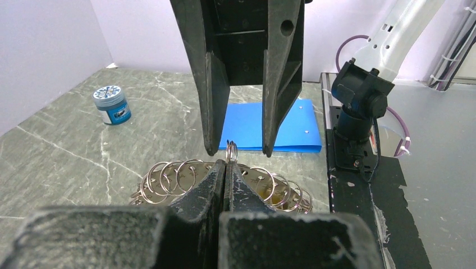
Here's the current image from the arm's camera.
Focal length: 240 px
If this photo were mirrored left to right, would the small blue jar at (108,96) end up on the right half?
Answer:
Yes
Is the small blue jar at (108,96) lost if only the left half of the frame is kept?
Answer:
No
